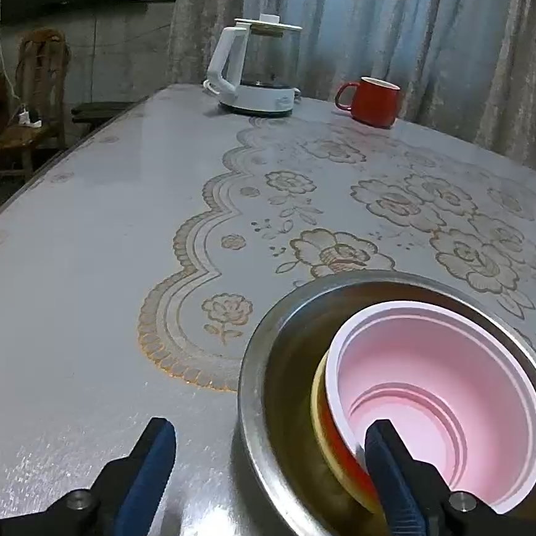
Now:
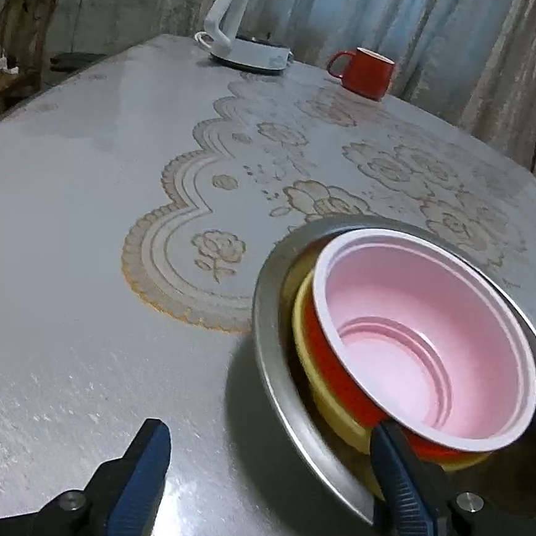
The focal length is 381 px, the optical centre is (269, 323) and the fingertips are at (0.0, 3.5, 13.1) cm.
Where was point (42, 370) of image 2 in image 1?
[69, 430]
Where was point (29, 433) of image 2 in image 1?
[63, 487]
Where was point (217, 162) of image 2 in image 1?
[226, 221]
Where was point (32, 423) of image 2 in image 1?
[65, 478]
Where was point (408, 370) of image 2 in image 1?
[424, 427]
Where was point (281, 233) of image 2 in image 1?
[287, 289]
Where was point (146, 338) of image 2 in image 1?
[160, 401]
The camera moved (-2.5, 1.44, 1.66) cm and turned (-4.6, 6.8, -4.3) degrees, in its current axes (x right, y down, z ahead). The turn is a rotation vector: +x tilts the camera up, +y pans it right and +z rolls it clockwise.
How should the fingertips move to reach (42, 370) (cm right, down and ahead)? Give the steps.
Match in image 1: (69, 430)
Lens distortion: large, but it has little effect on this depth
Corrected for the turn = (69, 430) rotated by (4.6, -6.8, 4.3) degrees = (5, 387)
Parallax in x = 5 − 42 = -37 px
Pixels from centre = 5 − 269 = -264 px
Depth = (focal length × move right − pixels from centre × move ahead) / parallax = (381 × (-2.5) − (-264) × 1.66) / (-37) = (-952.5 − (-438.24)) / (-37) = -514.26 / (-37) = 13.9 cm
Right of the camera ≈ -9.6 cm
Down from the camera ≈ 2.0 cm
Offset = (right, down, depth) − fingertips = (-9.6, 2.0, 13.9) − (0.0, 3.5, 13.1) = (-9.6, -1.5, 0.8) cm
Would the fingertips close on that exact spot? no
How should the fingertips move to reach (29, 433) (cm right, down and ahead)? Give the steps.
Match in image 1: (63, 487)
Lens distortion: too large to triangulate
Estimated depth ≈ 12.8 cm
Right of the camera ≈ -9.7 cm
Down from the camera ≈ 4.5 cm
Offset = (right, down, depth) − fingertips = (-9.7, 4.5, 12.8) − (0.0, 3.5, 13.1) = (-9.7, 1.0, -0.3) cm
Would the fingertips close on that exact spot? no
